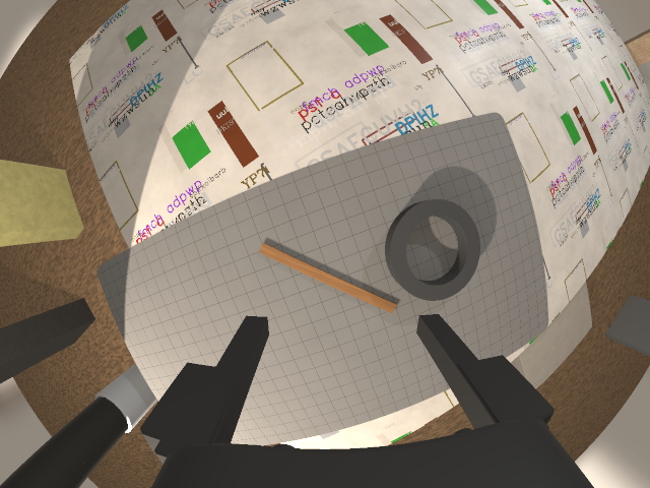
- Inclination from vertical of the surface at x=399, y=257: 90 degrees
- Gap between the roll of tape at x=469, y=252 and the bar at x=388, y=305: 0.8 in
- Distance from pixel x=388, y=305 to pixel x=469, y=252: 4.4 in
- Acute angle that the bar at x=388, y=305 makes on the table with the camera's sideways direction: 25 degrees
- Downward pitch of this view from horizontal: 85 degrees
